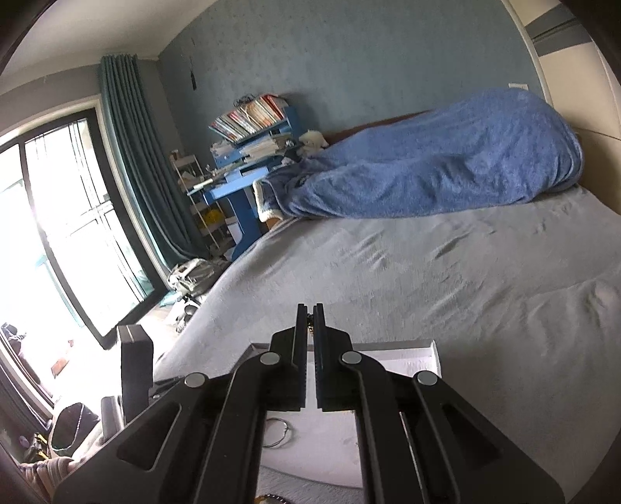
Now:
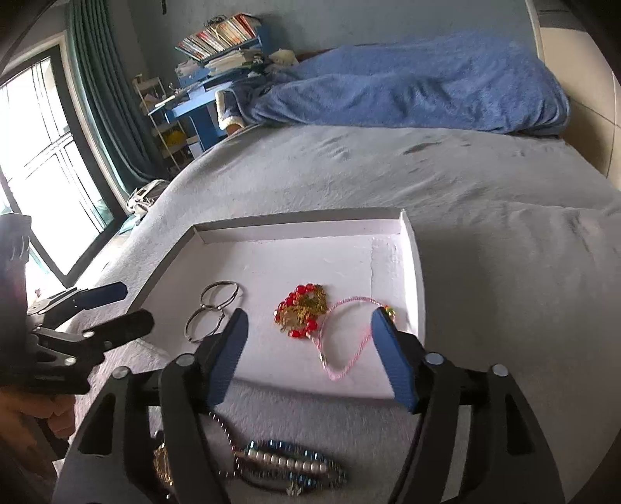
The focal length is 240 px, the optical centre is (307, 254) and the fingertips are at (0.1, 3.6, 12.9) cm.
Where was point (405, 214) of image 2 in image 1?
[435, 344]
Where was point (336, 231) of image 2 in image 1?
[377, 357]
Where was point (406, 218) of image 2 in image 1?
[435, 347]
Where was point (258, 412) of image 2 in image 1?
[317, 496]
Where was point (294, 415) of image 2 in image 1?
[344, 498]
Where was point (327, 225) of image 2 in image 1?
[370, 353]
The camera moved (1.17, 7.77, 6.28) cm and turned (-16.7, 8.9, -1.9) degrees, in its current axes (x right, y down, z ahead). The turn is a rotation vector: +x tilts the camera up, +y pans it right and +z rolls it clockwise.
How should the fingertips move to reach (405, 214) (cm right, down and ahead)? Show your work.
Match in image 1: (435, 344)
Lens distortion: too large to triangulate
Depth ≈ 22.6 cm
Right of the camera ≈ 9.9 cm
Down from the camera ≈ -4.0 cm
From the fingertips = (right, down, depth) - fingertips = (9.9, -4.0, 22.6) - (0.1, 3.6, 12.9) = (9.8, -7.6, 9.7) cm
Between the fingers? no
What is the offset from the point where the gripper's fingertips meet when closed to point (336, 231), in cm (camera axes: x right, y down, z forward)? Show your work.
Match in image 1: (377, 357)
Lens distortion: too large to triangulate
Depth ≈ 27.3 cm
Right of the camera = (x - centre x) × depth / focal length = (336 - 307) × 27.3 / 240 = 3.3 cm
Down from the camera = (y - centre y) × depth / focal length = (231 - 254) × 27.3 / 240 = -2.6 cm
From the fingertips = (right, down, depth) - fingertips = (3.3, -2.6, 27.3) - (0.1, 3.6, 12.9) = (3.2, -6.2, 14.4) cm
Between the fingers? no
